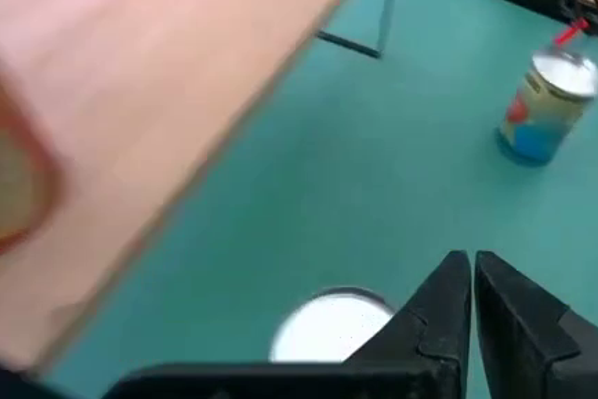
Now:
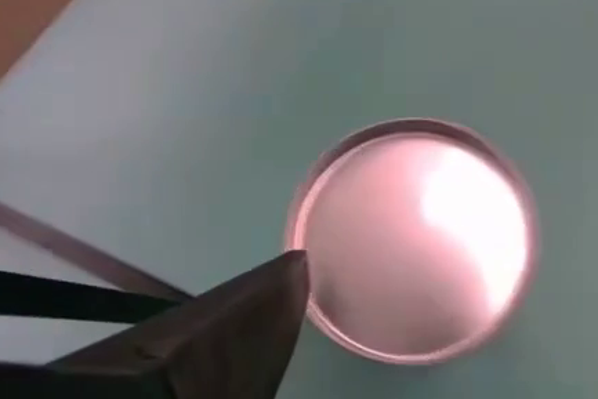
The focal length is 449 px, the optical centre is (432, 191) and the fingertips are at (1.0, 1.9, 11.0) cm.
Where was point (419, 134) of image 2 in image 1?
[351, 294]
